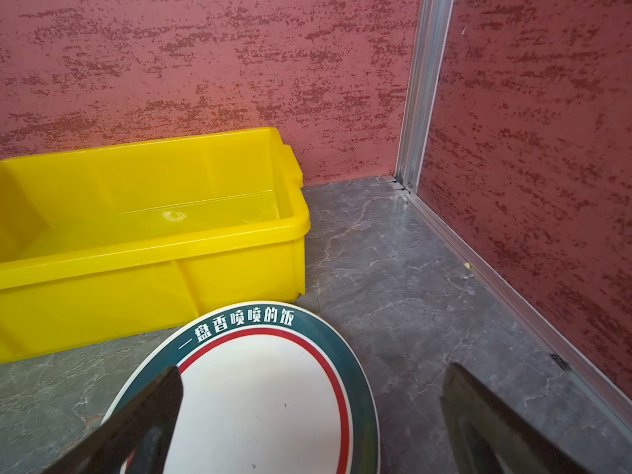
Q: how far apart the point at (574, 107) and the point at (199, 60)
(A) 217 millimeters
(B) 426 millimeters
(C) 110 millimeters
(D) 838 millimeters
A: B
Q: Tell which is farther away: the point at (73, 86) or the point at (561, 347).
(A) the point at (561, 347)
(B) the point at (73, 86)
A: B
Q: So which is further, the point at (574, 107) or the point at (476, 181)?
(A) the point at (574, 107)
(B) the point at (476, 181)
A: B
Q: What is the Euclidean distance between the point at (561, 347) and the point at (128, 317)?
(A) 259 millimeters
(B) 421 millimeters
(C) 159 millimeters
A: B
